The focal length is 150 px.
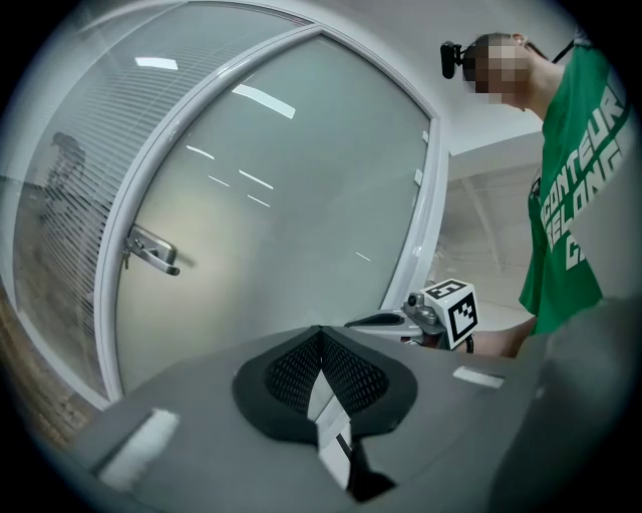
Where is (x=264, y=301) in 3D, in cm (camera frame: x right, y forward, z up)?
(-17.2, 42.5, -14.5)

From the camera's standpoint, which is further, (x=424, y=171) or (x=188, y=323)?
(x=424, y=171)

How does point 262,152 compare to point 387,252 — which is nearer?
point 262,152

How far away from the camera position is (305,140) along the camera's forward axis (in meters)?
0.432

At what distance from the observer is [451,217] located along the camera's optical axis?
273.2 centimetres

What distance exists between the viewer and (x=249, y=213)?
0.396 metres

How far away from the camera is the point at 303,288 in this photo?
0.464 metres

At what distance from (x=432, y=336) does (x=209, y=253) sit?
0.514m

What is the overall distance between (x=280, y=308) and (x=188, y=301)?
279mm

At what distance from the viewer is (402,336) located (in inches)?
6.72

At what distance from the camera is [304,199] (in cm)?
44.8

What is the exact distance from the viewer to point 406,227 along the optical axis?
594 mm

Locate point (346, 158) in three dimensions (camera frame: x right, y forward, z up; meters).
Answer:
(0.088, 0.488, 0.338)

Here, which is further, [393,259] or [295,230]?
[393,259]

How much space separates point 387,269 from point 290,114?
67.2 cm

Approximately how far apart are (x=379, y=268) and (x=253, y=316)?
47.0 centimetres

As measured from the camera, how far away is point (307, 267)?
465mm
